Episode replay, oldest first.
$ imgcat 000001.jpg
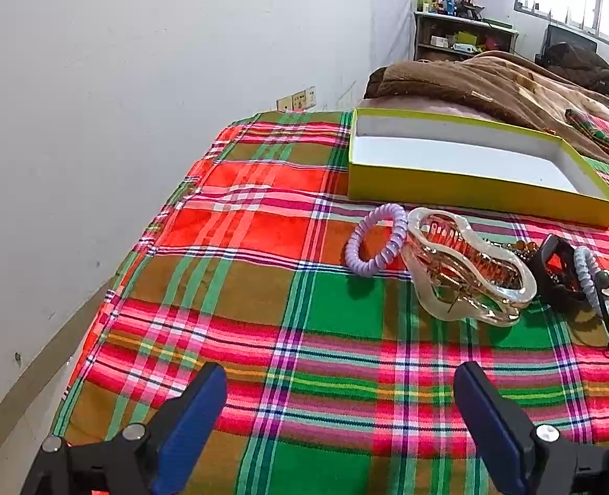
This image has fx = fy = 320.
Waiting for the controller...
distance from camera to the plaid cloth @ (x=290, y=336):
17.4 cm.
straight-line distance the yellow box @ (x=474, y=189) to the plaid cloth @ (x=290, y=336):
18.5 cm.
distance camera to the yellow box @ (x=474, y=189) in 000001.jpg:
23.4 cm.
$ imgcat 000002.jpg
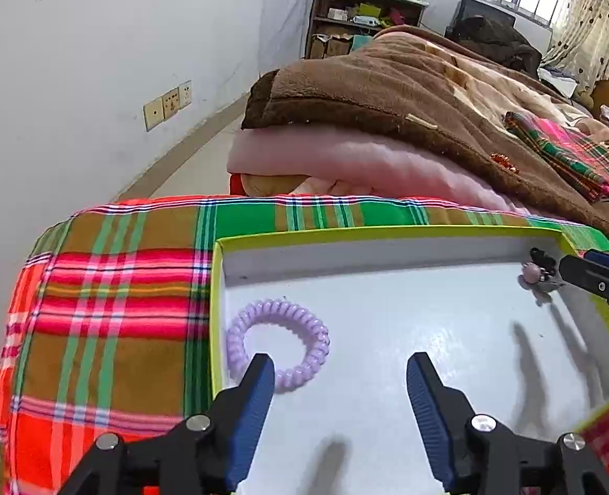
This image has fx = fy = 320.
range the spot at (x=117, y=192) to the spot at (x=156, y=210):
80.3 cm.
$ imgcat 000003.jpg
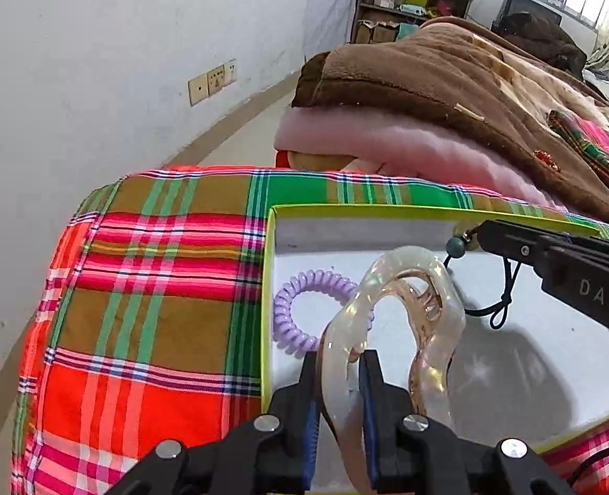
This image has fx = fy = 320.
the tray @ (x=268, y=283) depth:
15.8 cm.
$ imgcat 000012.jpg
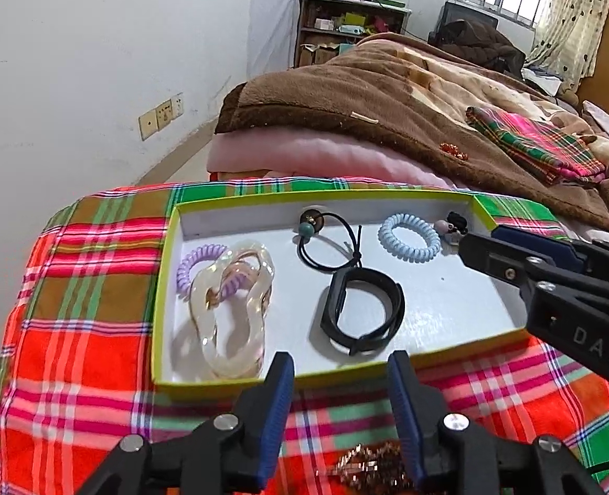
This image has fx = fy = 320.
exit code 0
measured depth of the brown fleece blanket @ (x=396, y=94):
55.6 cm.
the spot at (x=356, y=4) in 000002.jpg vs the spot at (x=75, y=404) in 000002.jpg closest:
The spot at (x=75, y=404) in 000002.jpg.
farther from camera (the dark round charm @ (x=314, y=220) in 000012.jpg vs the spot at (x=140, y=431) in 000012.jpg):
The dark round charm @ (x=314, y=220) in 000012.jpg.
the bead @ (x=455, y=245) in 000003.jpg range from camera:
18.0 cm.
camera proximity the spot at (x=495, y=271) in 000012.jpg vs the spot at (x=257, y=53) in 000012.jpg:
The spot at (x=495, y=271) in 000012.jpg.
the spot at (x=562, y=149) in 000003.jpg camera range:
42.4 cm.
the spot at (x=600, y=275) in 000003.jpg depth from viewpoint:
7.7 cm.
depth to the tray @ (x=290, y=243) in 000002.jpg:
18.9 cm.
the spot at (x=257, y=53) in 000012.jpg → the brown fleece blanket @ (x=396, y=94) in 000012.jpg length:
133.8 cm.
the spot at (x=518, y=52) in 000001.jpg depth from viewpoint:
175.9 cm.
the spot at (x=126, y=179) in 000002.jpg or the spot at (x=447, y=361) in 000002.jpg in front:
The spot at (x=447, y=361) in 000002.jpg.
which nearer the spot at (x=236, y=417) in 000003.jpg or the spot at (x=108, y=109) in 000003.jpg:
The spot at (x=236, y=417) in 000003.jpg.
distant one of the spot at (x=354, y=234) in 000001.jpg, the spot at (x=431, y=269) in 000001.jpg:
The spot at (x=354, y=234) in 000001.jpg.
